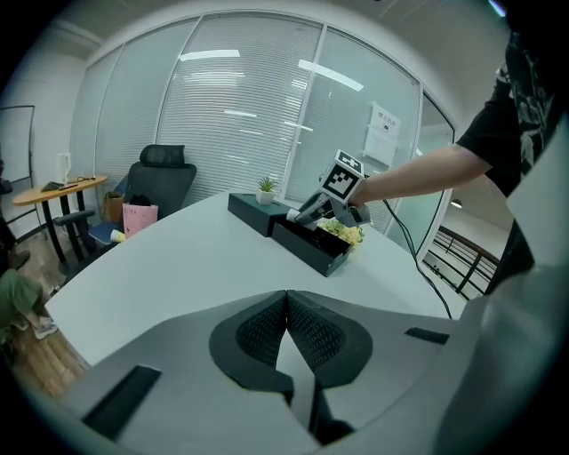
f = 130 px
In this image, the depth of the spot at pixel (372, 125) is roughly 83 centimetres.
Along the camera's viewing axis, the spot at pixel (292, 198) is 102 centimetres out.
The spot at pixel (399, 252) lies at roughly 50 centimetres from the camera.
